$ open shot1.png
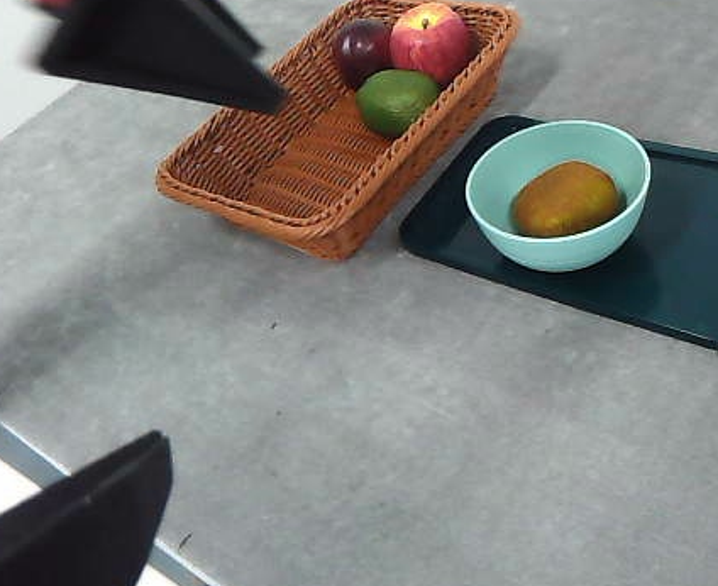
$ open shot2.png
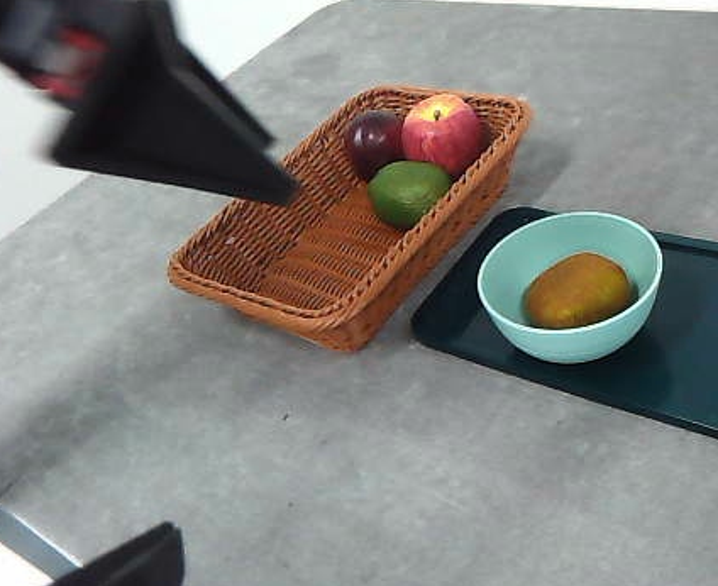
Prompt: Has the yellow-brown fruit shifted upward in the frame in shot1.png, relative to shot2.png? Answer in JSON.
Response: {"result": "yes"}

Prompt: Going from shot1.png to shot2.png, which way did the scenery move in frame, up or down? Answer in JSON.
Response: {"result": "down"}

